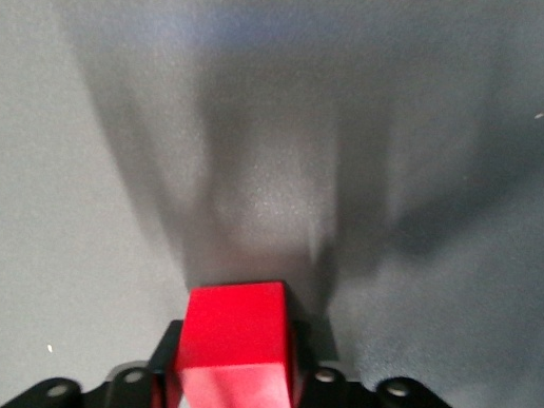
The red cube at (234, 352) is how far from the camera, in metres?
It's 0.130 metres away.
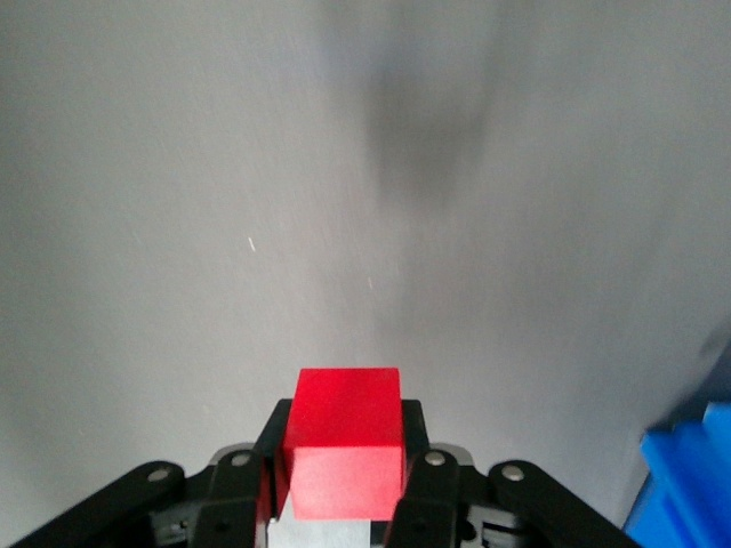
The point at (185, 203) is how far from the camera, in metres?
It's 0.237 metres away.
